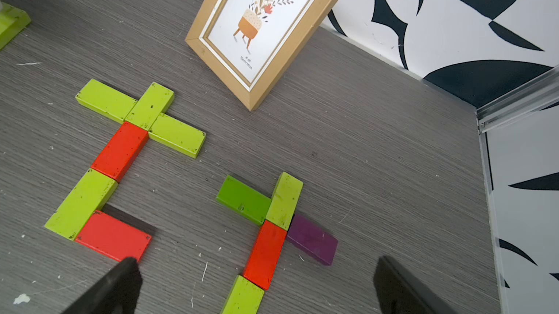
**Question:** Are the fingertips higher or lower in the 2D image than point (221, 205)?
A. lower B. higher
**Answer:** A.

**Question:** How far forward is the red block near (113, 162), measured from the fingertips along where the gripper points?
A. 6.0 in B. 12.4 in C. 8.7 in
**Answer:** A.

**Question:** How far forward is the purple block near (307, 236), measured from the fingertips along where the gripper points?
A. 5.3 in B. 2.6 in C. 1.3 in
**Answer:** A.

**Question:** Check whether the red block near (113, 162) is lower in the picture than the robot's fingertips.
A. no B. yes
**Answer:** A.

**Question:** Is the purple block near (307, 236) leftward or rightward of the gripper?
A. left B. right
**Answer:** B.

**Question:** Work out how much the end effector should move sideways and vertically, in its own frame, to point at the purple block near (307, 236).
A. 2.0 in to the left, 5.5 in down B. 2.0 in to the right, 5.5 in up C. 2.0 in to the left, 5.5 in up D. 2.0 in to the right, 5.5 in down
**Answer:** D.

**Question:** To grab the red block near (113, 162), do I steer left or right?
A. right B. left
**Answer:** B.

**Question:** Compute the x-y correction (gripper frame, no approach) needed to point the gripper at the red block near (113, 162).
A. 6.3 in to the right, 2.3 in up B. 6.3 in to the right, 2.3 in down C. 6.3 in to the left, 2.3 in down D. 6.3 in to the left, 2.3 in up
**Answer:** C.

